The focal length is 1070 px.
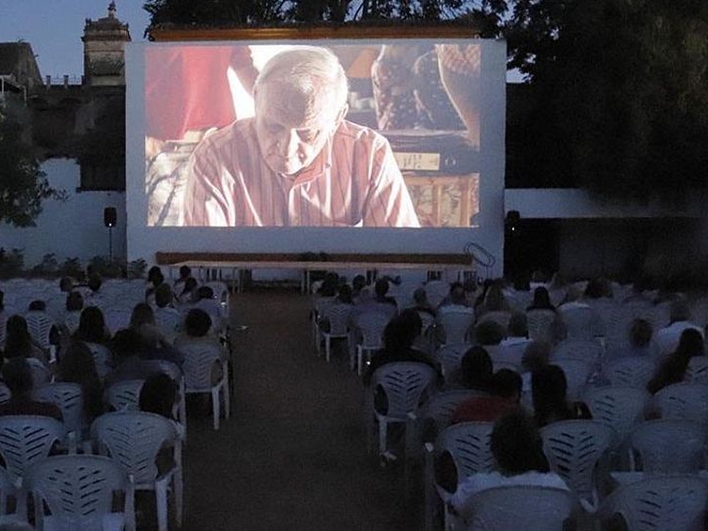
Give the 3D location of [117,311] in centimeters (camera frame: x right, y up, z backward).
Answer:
(-194, -38, -875)

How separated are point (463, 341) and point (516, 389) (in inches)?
139

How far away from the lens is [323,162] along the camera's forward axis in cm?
1781

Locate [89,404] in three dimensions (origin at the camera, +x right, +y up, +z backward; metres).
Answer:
(-1.25, -0.66, -5.02)

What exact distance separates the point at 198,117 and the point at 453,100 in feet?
14.3

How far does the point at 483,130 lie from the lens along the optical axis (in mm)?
18786

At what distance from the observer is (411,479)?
559cm

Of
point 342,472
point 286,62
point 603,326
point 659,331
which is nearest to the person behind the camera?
point 342,472

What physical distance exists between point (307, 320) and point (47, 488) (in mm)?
10171

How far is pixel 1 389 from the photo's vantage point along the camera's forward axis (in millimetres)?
4951

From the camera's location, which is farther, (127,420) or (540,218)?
(540,218)

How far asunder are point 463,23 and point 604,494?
15302 millimetres

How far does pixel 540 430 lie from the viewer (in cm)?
417

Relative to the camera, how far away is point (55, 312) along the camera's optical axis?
30.3 ft

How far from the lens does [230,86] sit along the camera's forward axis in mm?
17916

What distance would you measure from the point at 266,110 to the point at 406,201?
2799mm

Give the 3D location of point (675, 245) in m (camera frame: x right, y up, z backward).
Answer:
(6.12, 0.38, -20.84)

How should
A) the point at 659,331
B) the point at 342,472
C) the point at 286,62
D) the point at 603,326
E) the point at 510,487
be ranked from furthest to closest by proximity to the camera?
the point at 286,62
the point at 603,326
the point at 659,331
the point at 342,472
the point at 510,487

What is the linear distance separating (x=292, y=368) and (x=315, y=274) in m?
9.45

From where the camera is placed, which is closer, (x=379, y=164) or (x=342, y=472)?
(x=342, y=472)

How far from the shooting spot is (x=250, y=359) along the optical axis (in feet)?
33.6

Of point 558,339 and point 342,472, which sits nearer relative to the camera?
point 342,472

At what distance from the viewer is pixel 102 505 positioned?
3765 mm
